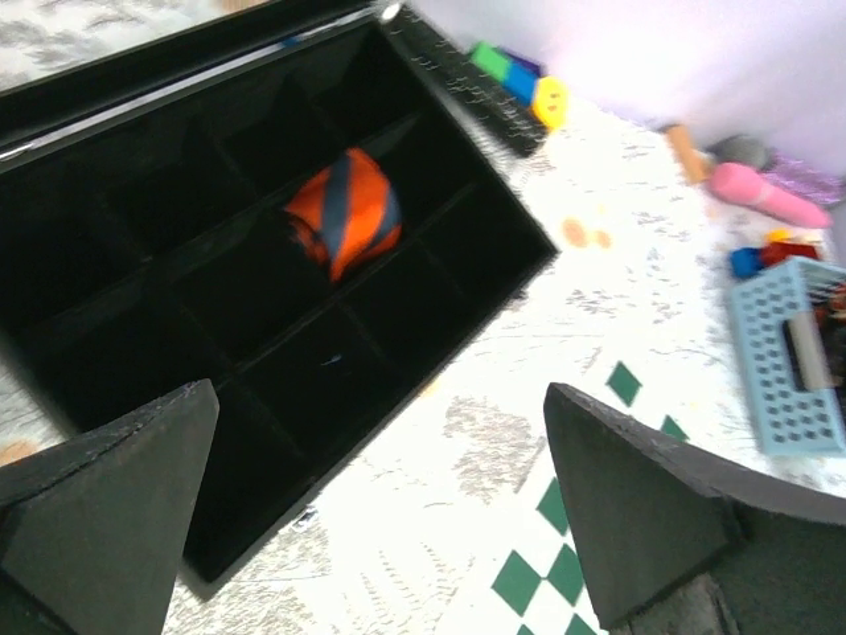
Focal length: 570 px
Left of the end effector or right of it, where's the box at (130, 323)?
For the box at (130, 323), it's left.

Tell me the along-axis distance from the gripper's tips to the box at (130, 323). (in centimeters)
15.1 cm along the approach axis.

